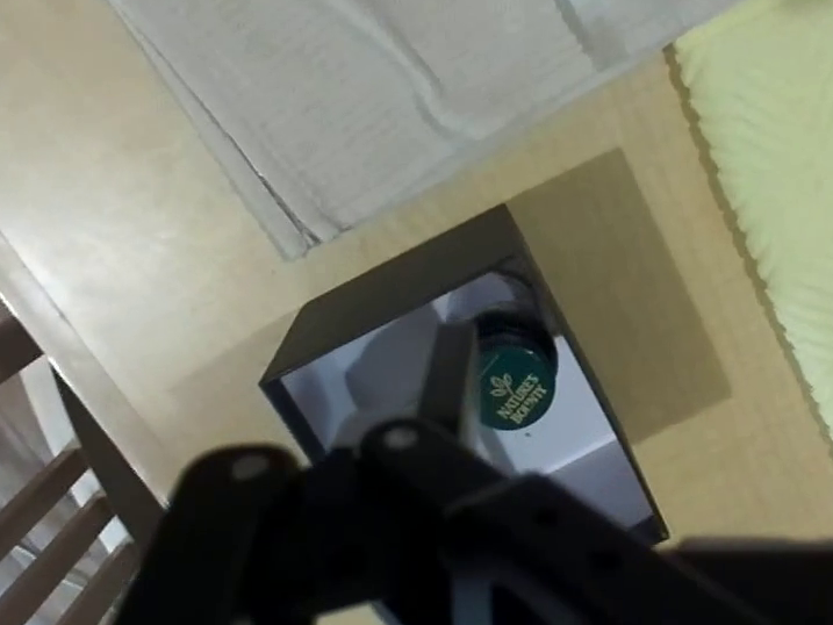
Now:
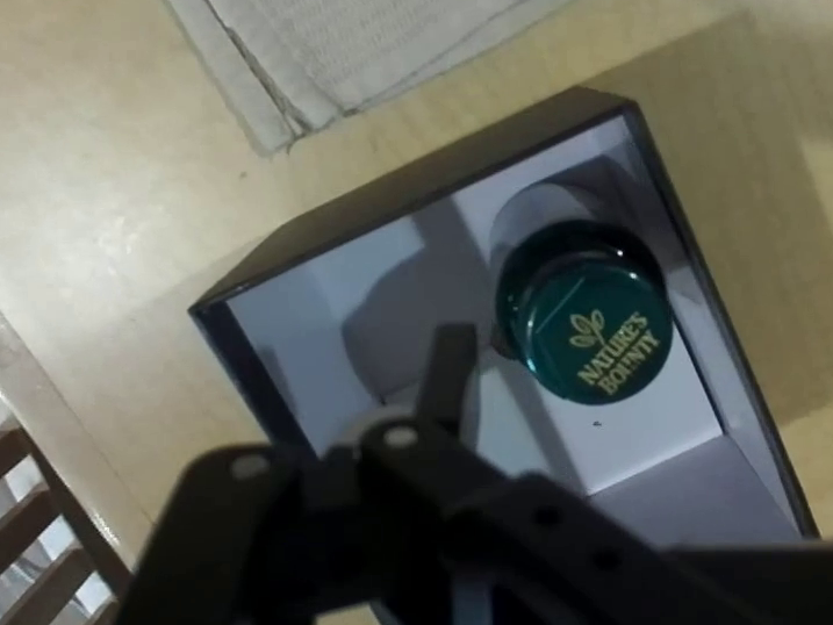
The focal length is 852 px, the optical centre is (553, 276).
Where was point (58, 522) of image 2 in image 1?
[114, 523]
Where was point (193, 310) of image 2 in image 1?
[260, 384]
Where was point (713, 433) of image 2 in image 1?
[612, 439]
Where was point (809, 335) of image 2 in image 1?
[677, 366]
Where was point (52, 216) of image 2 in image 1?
[141, 307]
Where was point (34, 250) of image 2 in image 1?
[128, 331]
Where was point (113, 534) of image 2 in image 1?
hidden
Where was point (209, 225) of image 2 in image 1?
[250, 309]
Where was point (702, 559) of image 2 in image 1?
on the gripper
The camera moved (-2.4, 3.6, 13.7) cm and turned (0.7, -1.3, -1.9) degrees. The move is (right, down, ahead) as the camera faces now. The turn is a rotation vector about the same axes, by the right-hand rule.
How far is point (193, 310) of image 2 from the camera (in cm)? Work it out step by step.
Match in image 1: (260, 384)
Lens distortion: small
Without the rotation = (260, 384) rotated by (-0.7, 1.3, 1.9) degrees = (277, 384)
Parallax in x = 277 - 193 = 84 px
Pixels from centre = 277 - 553 = -276 px
Depth = (focal length * move right - pixels from centre * move ahead) / parallax = (852 * (-2.4) - (-276) * 13.7) / 84 = (-2044.8 - (-3781.2)) / 84 = 1736.4 / 84 = 20.7 cm
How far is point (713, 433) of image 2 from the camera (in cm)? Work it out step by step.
Match in image 1: (612, 439)
Lens distortion: small
Without the rotation = (612, 439) rotated by (-0.7, 1.3, 1.9) degrees = (626, 452)
Parallax in x = 626 - 713 = -87 px
Pixels from centre = 626 - 553 = 73 px
Depth = (focal length * move right - pixels from centre * move ahead) / parallax = (852 * (-2.4) - 73 * 13.7) / (-87) = (-2044.8 - 1000.1) / (-87) = -3044.9 / (-87) = 35.0 cm
